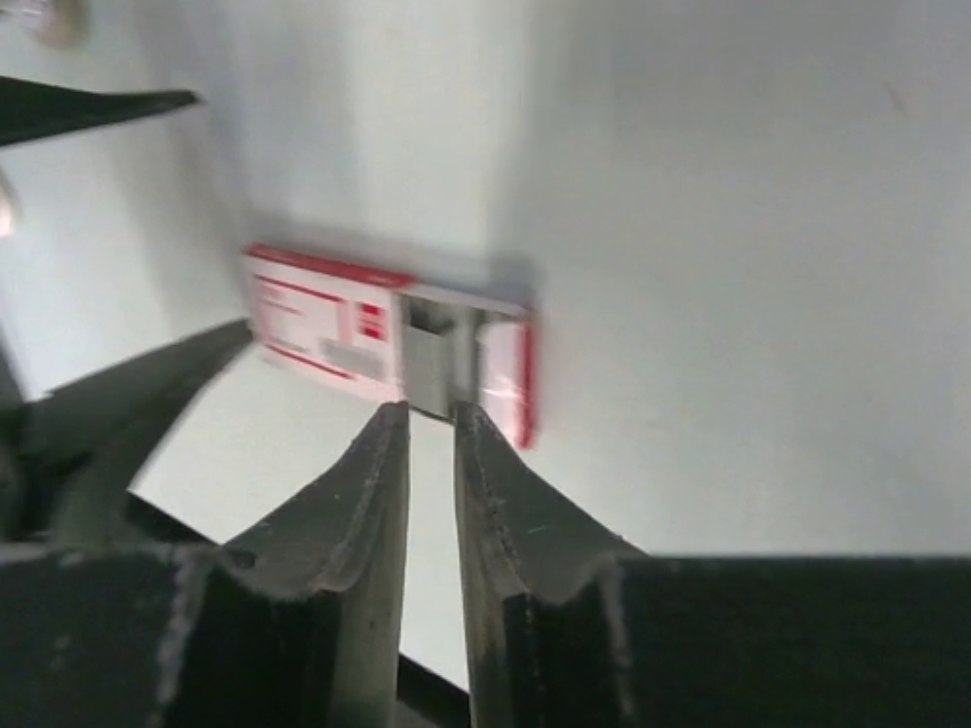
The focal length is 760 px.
- Give a pixel on the box, and its distance along the optical axis in centimeters.
- 331,326, 22.3 cm
